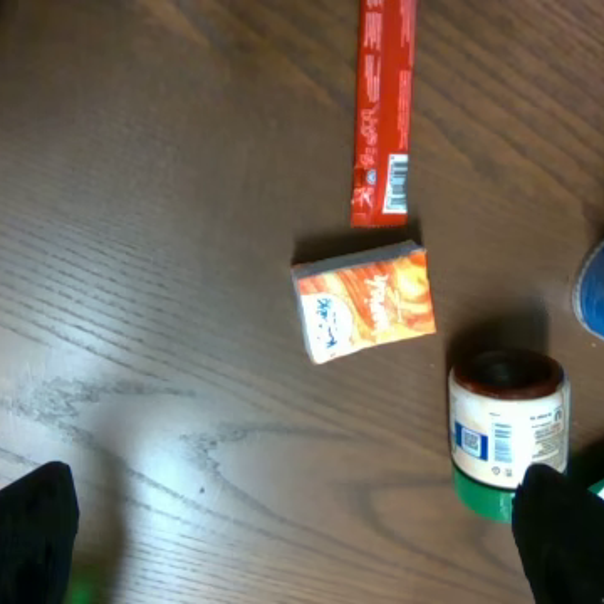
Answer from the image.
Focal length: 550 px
[request] From the camera's view, which side of the green lid at pixel (x=485, y=500) faces away from the red stick pack at pixel (x=385, y=31), right or left, so a sideways reach there won't hit the red stick pack at pixel (x=385, y=31)?
[reply] right
[request] If the green lid at pixel (x=485, y=500) started tipping sideways toward the red stick pack at pixel (x=385, y=31), which side of the green lid at pixel (x=485, y=500), left or right as the camera sees it, would need a brace?
[reply] left
